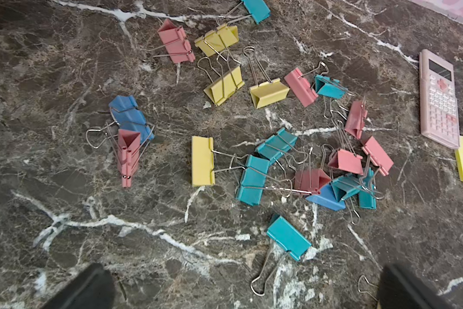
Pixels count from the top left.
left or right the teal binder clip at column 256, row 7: Right.
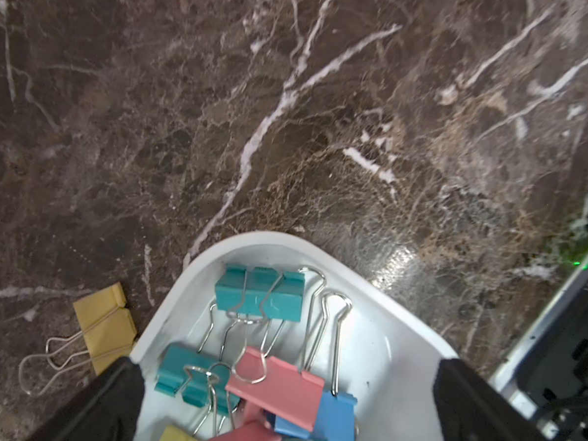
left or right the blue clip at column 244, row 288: Left.
